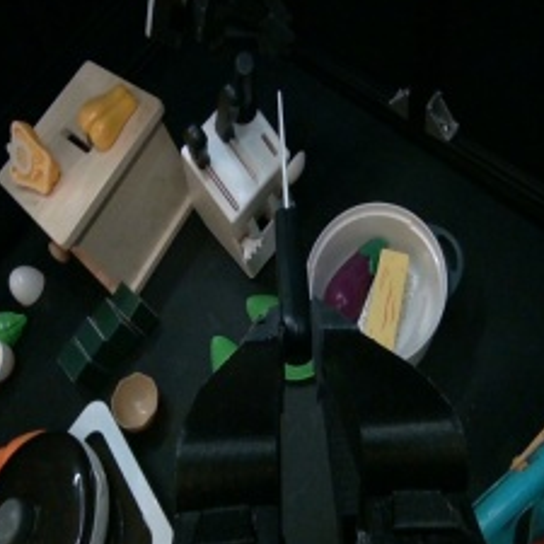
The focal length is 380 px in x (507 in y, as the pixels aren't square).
Which one is closer up, the surface at (521,378) or the light wooden box @ (105,175)?
the surface at (521,378)
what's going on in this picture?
a black gripper is holding a knife over a dark surface with a knife block, a wooden box, a white container and some toy food around it.
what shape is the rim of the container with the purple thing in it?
the rim is round.
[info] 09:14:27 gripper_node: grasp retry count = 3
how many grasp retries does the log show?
the log shows 3 retries.
Find the depth of the small white slotted knife holder @ (240,163). Give it in centimetres.
roughly 34.8cm
